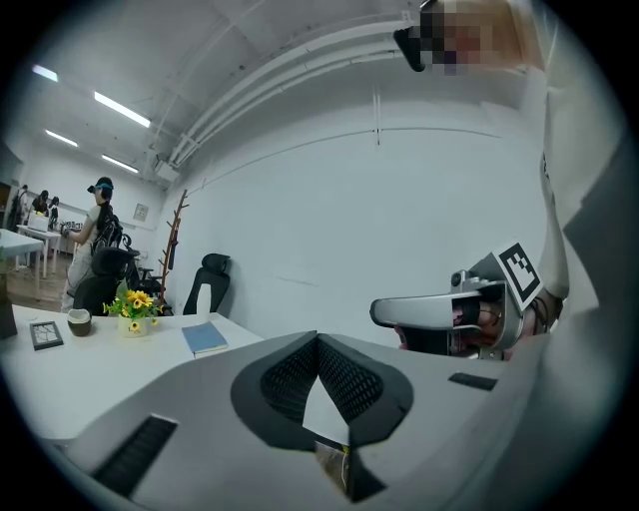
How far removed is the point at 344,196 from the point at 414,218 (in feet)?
1.344

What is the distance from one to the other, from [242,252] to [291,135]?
46.87 inches

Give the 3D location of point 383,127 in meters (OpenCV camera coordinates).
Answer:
(0.457, -0.913, 0.823)

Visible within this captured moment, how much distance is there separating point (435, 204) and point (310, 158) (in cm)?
91.6

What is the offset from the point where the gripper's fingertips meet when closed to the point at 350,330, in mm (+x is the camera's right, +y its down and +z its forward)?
(149, 324, 587)

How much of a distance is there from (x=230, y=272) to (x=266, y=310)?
0.519 metres

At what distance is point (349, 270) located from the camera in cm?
76.1

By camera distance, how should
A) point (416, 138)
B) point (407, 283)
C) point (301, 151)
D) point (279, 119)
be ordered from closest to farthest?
point (407, 283), point (416, 138), point (301, 151), point (279, 119)

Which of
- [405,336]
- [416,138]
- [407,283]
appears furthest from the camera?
[416,138]

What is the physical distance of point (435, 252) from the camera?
608 mm

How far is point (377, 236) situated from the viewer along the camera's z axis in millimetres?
735

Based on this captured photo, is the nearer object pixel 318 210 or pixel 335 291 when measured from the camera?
pixel 335 291

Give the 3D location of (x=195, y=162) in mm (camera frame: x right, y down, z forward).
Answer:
(-2977, -2247, 2632)

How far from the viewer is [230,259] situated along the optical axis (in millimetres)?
1197

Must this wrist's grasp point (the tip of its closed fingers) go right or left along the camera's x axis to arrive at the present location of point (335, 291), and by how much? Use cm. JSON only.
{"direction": "right", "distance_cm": 7.8}

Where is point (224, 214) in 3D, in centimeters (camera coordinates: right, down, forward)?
(-99.8, -43.6, 139.1)

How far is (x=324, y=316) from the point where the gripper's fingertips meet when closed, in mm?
711

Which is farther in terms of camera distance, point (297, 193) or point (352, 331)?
point (297, 193)

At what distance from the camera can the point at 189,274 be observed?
1560 millimetres

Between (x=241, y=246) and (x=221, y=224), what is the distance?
49.4 cm

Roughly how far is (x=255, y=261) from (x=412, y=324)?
1.094 meters

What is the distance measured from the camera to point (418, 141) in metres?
0.713

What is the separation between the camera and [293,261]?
2.993 ft

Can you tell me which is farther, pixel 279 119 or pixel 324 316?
pixel 279 119

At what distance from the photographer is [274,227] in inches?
40.84

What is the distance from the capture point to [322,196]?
3.002 feet

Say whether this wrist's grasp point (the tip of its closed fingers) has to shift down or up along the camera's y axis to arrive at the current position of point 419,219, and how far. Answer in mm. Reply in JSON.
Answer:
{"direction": "up", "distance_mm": 238}
